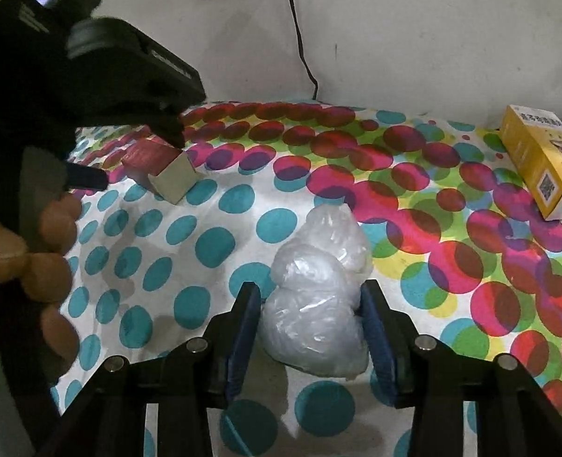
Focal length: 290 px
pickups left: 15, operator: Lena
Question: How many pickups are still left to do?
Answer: 15 pickups

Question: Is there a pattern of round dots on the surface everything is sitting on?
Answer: Yes, there is.

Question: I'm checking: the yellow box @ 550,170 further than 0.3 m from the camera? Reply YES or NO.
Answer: NO

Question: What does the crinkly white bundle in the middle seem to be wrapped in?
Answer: Thin plastic

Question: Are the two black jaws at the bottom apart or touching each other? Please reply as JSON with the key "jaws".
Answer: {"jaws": "apart"}

